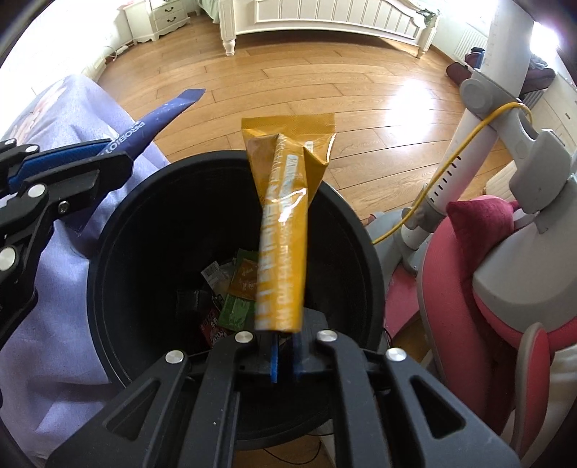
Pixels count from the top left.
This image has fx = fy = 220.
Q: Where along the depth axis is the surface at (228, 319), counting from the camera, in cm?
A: The z-distance from the camera to the surface at (228, 319) is 35.0 cm.
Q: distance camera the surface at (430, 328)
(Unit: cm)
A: From where the picture was taken, the surface at (430, 328) is about 24.0 cm away.
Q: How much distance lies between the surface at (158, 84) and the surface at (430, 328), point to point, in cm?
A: The distance separating the surface at (158, 84) and the surface at (430, 328) is roughly 157.6 cm.
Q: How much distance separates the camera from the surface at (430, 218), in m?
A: Measured from the camera, the surface at (430, 218) is 0.385 m away.
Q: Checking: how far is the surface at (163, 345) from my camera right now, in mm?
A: The surface at (163, 345) is at a depth of 249 mm.
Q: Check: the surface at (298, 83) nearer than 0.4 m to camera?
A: No
